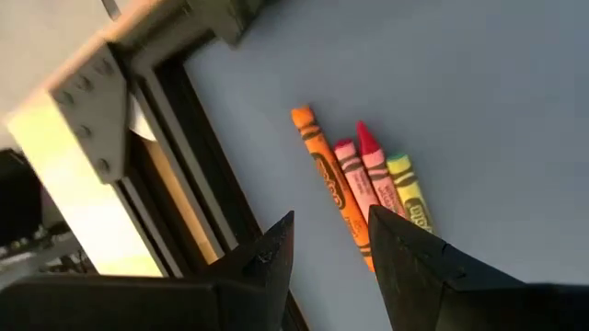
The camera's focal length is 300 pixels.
- What is the distance between the camera and pixel (x=540, y=221), in millimetres?
- 113 mm.
- What is the distance between the camera and pixel (x=229, y=99), in millimetres?
- 150 mm.
- What is the distance between the camera and pixel (x=201, y=125), in millimetres?
- 157 mm.
- What is the distance between the camera and pixel (x=533, y=218), in millimetres?
- 114 mm.
- What is the distance between the camera and pixel (x=332, y=150), in millimetres?
- 135 mm.
- What is the distance between the camera and pixel (x=535, y=74), in millimetres?
- 99 mm.
